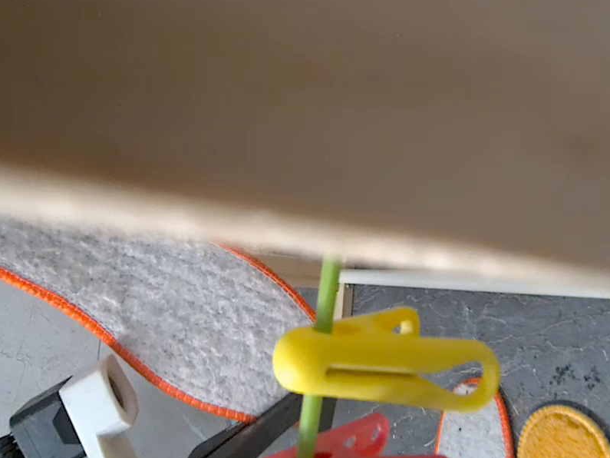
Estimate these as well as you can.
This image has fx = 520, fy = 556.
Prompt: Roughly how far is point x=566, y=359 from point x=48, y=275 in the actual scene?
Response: Roughly 31.4 centimeters

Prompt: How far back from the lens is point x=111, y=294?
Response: Roughly 24.9 centimeters

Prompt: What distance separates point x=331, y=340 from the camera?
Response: Roughly 10.2 centimeters

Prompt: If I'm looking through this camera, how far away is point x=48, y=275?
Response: Roughly 24.0 centimeters

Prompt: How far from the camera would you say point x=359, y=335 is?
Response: Roughly 10.5 centimeters

